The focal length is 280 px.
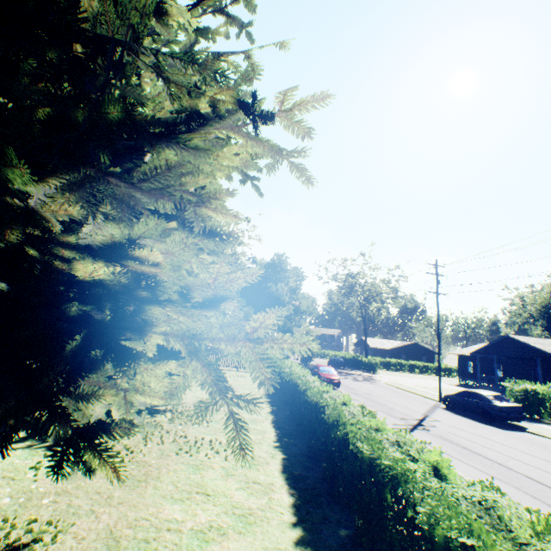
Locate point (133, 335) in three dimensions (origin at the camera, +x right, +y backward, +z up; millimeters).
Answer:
(-1592, -3098, -673)

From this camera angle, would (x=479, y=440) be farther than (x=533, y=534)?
Yes

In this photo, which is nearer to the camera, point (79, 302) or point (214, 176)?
point (79, 302)

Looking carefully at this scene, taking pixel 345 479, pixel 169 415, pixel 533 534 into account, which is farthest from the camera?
pixel 169 415

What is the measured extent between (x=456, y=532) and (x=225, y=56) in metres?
5.71

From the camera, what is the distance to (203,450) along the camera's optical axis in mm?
8102

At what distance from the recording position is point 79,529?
4.52 m

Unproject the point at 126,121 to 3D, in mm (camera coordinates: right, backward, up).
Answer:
(-1374, -2549, 1422)

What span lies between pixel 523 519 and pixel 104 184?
19.8 ft

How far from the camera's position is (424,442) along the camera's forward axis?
16.9ft

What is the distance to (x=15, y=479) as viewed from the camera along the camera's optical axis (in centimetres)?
571

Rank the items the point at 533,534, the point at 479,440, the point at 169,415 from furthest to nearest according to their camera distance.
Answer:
the point at 479,440, the point at 169,415, the point at 533,534

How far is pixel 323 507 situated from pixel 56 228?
708 cm

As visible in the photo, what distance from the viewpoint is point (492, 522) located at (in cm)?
309

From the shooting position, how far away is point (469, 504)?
329 centimetres

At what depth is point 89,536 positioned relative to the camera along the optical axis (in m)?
4.40

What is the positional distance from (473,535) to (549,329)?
238ft

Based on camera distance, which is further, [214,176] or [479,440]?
[479,440]

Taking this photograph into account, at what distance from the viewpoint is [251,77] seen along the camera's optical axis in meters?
3.21

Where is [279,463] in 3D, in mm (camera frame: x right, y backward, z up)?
(110, -7805, -5329)

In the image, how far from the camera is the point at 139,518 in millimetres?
4941

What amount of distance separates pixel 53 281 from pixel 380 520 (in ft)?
19.0

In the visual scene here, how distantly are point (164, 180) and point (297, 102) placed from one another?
7.00ft
